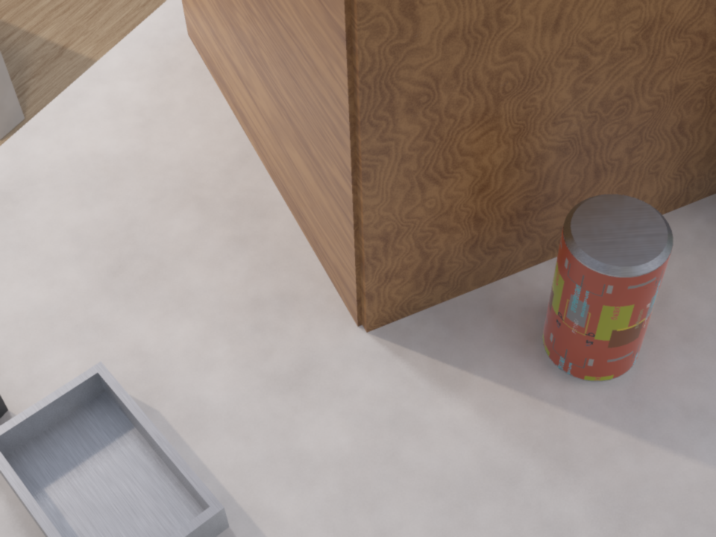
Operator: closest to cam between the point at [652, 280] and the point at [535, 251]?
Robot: point at [652, 280]
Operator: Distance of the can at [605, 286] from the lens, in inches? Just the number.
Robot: 25.2
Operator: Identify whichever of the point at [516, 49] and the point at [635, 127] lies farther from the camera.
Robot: point at [635, 127]
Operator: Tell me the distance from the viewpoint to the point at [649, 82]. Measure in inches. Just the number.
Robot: 27.1
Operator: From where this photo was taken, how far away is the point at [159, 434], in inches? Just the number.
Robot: 26.6
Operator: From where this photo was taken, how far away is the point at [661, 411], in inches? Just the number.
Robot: 27.9
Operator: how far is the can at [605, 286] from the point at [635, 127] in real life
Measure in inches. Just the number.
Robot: 5.3
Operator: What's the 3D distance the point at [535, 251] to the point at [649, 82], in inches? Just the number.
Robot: 5.9
